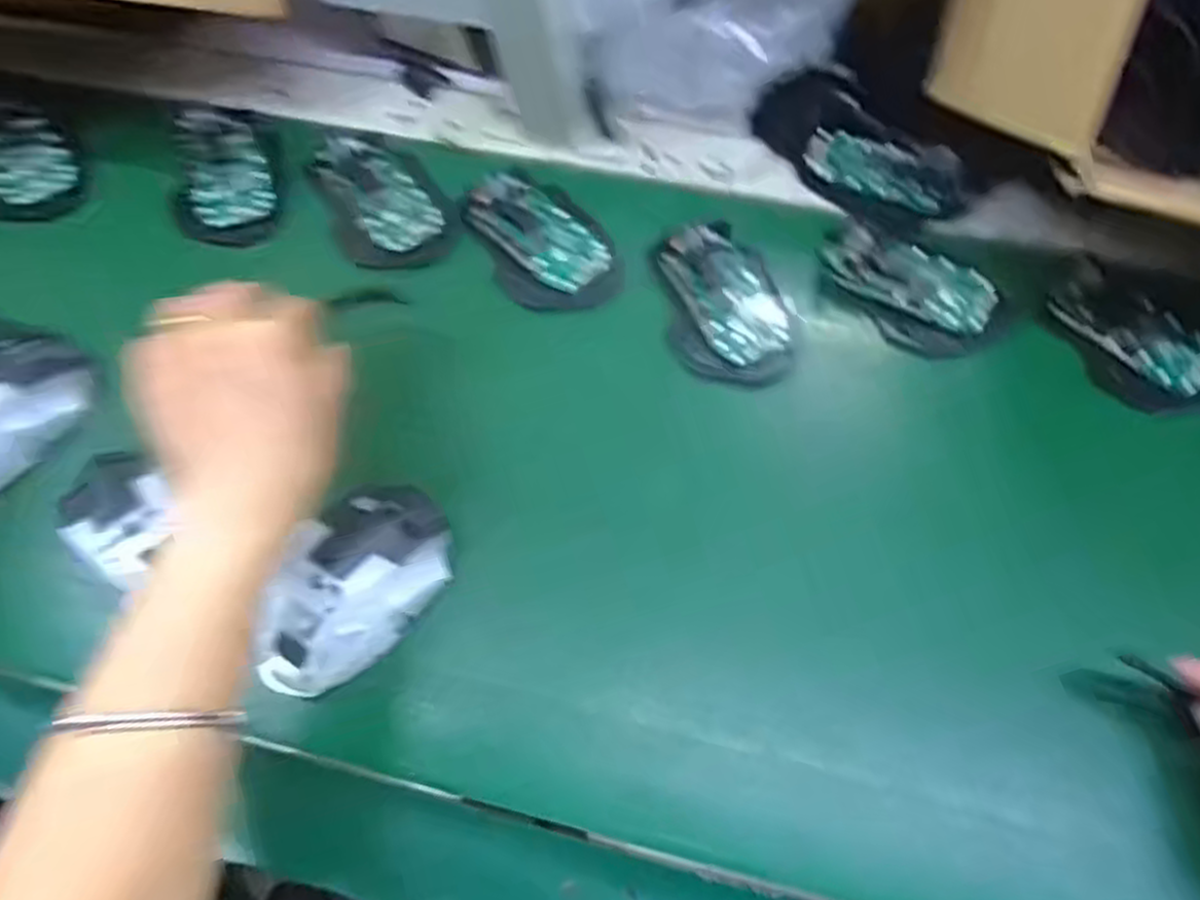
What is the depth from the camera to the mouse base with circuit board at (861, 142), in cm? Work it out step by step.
Edge pixels: (771, 85), (953, 219)
Actual size across the view: about 14.6 cm
Apparent size = sqrt((953 - 771)^2 + (219 - 85)^2) = 226 px
Focal length: about 810 px
Distance from the camera = focal length * actual size / apparent size = 810 * 14.6 / 226 = 52.3 cm
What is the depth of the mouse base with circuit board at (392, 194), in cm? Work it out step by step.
Edge pixels: (318, 141), (447, 252)
Actual size across the view: about 10.8 cm
Apparent size = sqrt((447 - 318)^2 + (252 - 141)^2) = 170 px
Distance from the camera = focal length * actual size / apparent size = 810 * 10.8 / 170 = 51.5 cm
